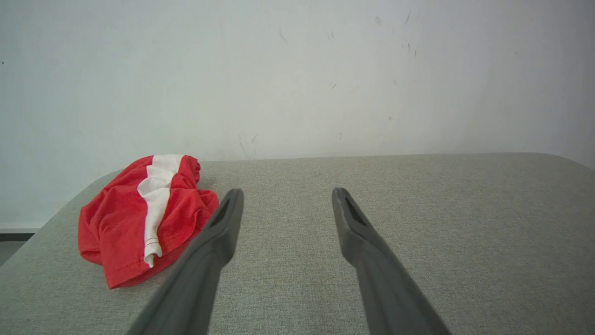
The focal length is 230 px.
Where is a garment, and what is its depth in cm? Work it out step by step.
Location: (149, 211)
Edge pixels: (93, 262), (199, 173)
Size in the image = sqrt((199 - 93)^2 + (262 - 173)^2) = 138 px
True size ≈ 16.7 cm
Depth = focal length * true size / size in the image = 230 * 16.7 / 138 = 27.8 cm
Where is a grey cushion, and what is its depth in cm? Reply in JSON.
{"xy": [482, 217], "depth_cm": 30.4}
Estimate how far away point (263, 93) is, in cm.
55.1
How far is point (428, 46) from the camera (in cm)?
51.0
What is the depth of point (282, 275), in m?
0.237
